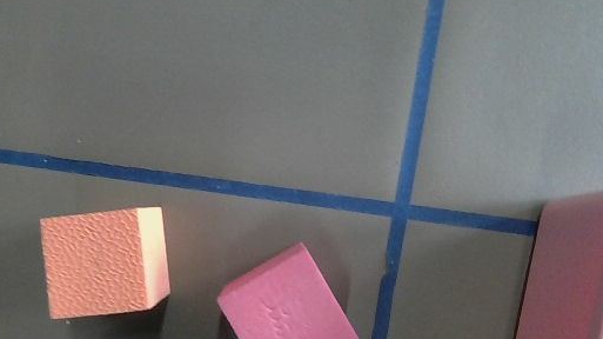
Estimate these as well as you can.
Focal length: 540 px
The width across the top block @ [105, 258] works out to 7.7 centimetres.
